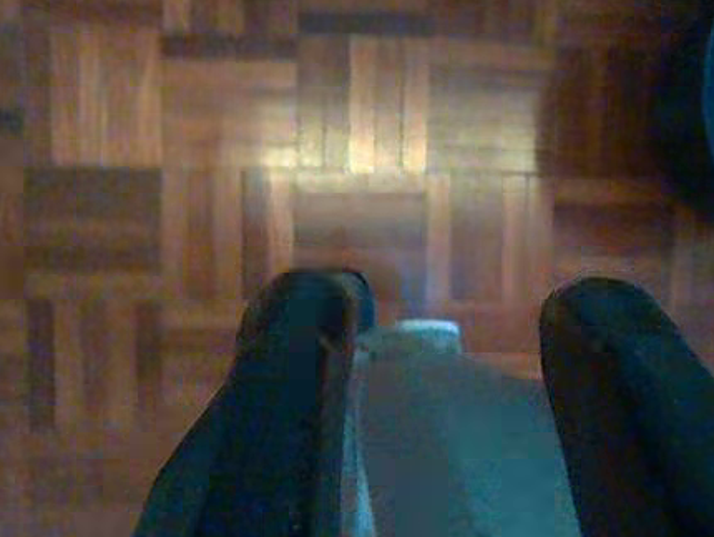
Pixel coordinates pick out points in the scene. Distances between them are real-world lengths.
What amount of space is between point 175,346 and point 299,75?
0.903 feet

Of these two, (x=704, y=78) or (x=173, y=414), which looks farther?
(x=173, y=414)

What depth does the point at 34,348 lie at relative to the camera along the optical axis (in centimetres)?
62.8

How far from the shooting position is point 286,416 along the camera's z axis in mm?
65

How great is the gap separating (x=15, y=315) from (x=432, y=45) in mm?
455

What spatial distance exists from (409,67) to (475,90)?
66 mm

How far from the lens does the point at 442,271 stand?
2.088 feet

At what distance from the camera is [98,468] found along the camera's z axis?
2.079 feet

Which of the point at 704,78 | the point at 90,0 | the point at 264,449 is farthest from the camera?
the point at 90,0

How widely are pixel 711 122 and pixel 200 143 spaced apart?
0.429m

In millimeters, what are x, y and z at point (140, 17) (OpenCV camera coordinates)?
(-196, -226, 616)

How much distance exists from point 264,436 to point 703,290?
26.49 inches

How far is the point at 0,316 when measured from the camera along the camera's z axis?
2.057 ft

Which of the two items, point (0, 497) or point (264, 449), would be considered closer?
point (264, 449)

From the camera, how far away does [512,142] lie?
2.056ft

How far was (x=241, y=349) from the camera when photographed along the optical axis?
8.0cm

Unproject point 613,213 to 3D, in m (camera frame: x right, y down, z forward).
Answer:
(0.247, -0.052, 0.631)

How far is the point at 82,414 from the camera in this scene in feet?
2.069

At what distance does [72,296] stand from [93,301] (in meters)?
0.020

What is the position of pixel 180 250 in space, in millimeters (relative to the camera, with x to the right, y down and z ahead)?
(-163, -16, 628)

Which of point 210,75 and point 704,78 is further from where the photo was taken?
point 210,75

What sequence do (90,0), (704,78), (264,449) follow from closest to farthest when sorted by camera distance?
(264,449) < (704,78) < (90,0)

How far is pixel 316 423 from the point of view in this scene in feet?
0.215
